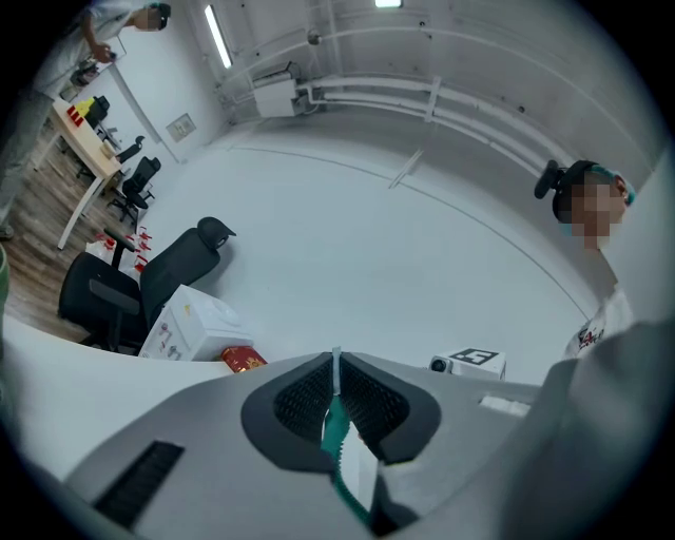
### Tell me: point x=378, y=195 or point x=459, y=233, which is nearer the camera?
Point x=459, y=233

### Compute the depth of point x=324, y=246 in camera coordinates.
872 mm

### How far from the camera would you say point x=445, y=159 is?
1211 mm

### Report the depth value at point x=284, y=285.
799 mm

### Give the range difference of point x=465, y=152 relative to point x=392, y=290.
572 mm

### Determine the distance from point x=324, y=246 to point x=445, y=159.
1545 mm

### What's the 3D distance point x=465, y=152 to point x=459, y=233?
1477 mm

### Q: distance between point x=392, y=290 and point x=378, y=195?
666 mm

